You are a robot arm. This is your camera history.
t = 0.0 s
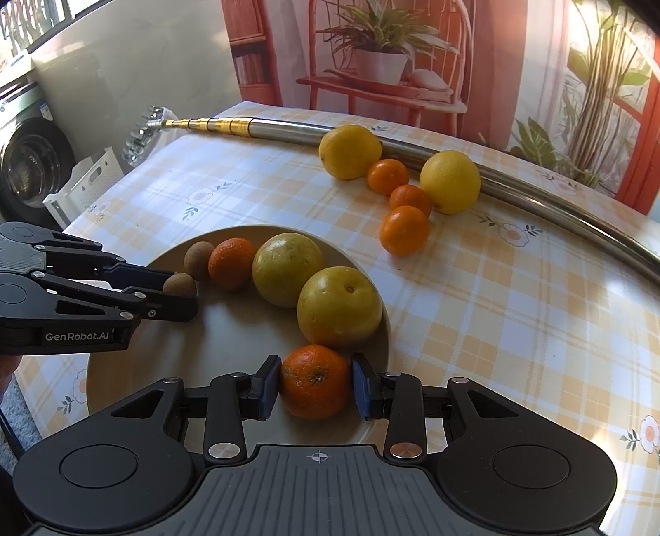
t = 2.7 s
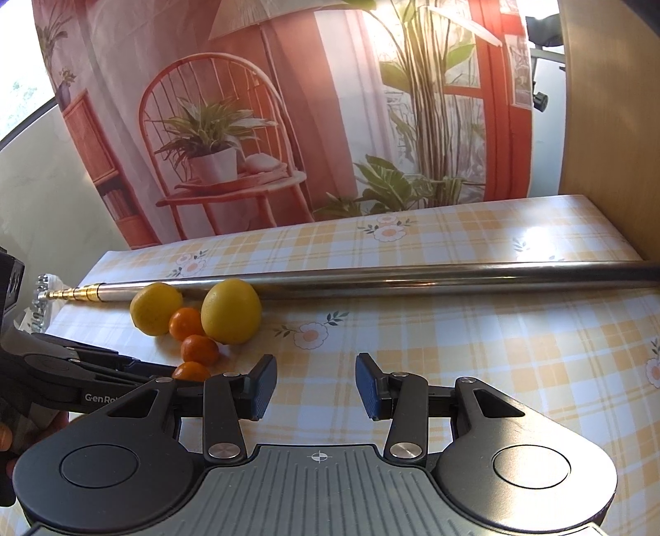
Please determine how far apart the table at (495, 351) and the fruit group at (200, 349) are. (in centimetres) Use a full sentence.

In the real scene, the table at (495, 351) and the fruit group at (200, 349) are separated by 24.3 cm, point to point.

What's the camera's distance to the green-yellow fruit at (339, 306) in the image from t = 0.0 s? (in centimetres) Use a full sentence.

Along the camera's viewing axis, the green-yellow fruit at (339, 306) in the image from t = 0.0 s is 15.2 cm out.

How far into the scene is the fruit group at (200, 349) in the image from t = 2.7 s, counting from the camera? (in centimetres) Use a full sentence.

The fruit group at (200, 349) in the image from t = 2.7 s has a depth from the camera of 25.1 cm.

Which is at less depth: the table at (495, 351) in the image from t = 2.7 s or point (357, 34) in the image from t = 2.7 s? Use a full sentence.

When the table at (495, 351) in the image from t = 2.7 s and point (357, 34) in the image from t = 2.7 s are compared by distance to the camera, the closer is the table at (495, 351) in the image from t = 2.7 s.

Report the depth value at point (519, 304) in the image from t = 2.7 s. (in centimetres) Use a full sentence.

The z-distance from the camera to point (519, 304) in the image from t = 2.7 s is 22.7 cm.

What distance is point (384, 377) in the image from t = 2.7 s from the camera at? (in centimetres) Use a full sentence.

Looking through the camera, point (384, 377) in the image from t = 2.7 s is about 10.0 cm away.

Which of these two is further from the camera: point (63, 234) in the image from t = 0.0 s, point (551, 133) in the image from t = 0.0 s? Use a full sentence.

For point (63, 234) in the image from t = 0.0 s versus point (551, 133) in the image from t = 0.0 s, the deeper object is point (551, 133) in the image from t = 0.0 s.

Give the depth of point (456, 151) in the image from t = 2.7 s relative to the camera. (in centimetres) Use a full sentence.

As far as I can tell, point (456, 151) in the image from t = 2.7 s is 51.7 cm from the camera.

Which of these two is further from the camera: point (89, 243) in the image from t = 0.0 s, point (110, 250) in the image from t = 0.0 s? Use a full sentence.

Out of point (89, 243) in the image from t = 0.0 s and point (110, 250) in the image from t = 0.0 s, the one further from the camera is point (110, 250) in the image from t = 0.0 s.

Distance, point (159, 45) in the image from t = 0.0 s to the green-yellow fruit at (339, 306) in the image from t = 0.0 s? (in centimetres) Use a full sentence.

Measured in 3D, the distance from point (159, 45) in the image from t = 0.0 s to the green-yellow fruit at (339, 306) in the image from t = 0.0 s is 132.2 cm.

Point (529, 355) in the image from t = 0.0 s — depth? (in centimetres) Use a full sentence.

Point (529, 355) in the image from t = 0.0 s has a depth from the camera of 16.7 cm.

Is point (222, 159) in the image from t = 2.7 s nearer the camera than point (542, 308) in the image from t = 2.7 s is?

No.

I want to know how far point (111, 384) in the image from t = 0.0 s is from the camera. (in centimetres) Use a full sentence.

Seen from the camera, point (111, 384) in the image from t = 0.0 s lies at a depth of 16.6 cm.

